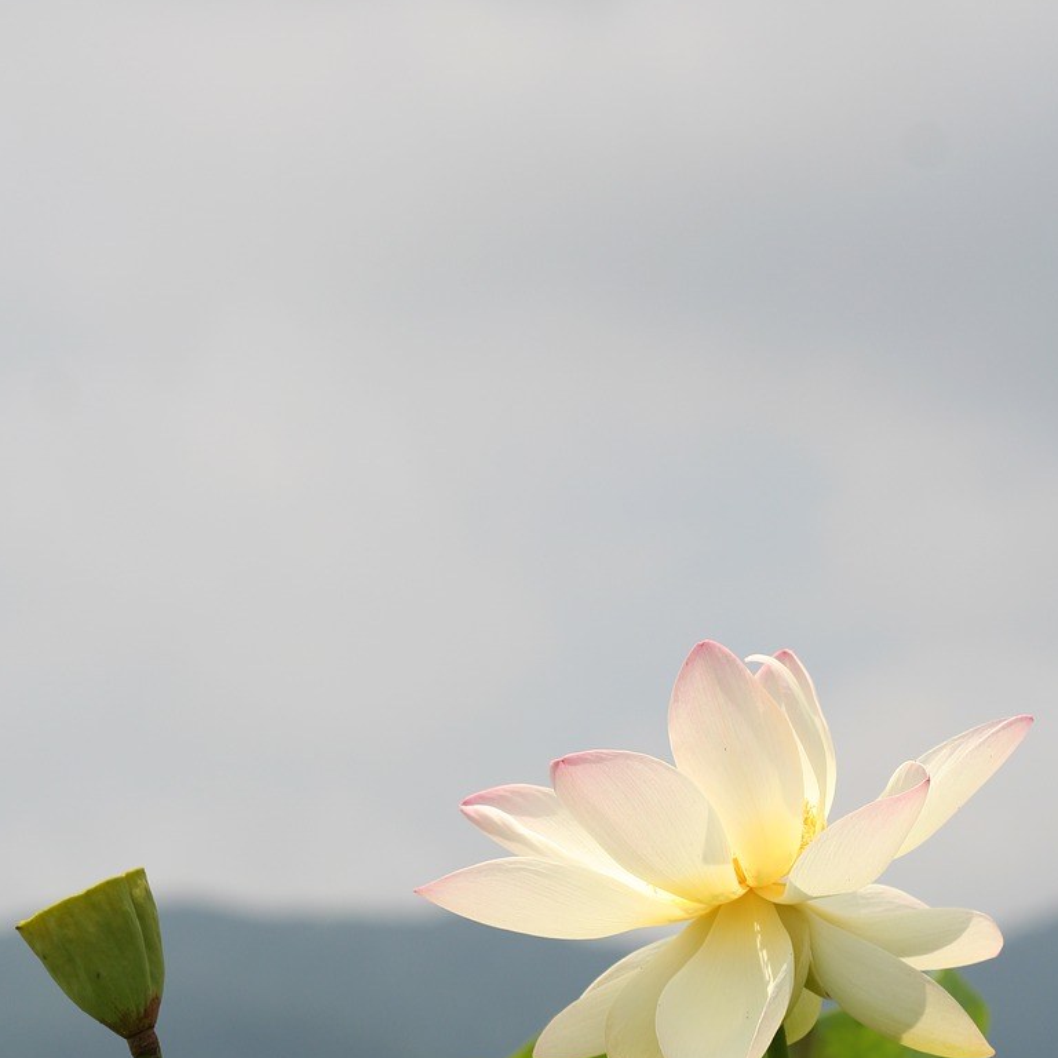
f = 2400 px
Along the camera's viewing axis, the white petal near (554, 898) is eight hundred eighty-one millimetres out.
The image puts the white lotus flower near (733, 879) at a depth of eight hundred eighty-seven millimetres.
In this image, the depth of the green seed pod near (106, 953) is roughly eight hundred fifty-two millimetres.
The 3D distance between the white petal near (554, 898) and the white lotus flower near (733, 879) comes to sixty-seven millimetres.
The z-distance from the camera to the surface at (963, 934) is eight hundred sixty millimetres.
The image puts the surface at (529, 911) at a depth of eight hundred seventy-five millimetres.
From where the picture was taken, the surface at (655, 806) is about eight hundred sixty-eight millimetres away.
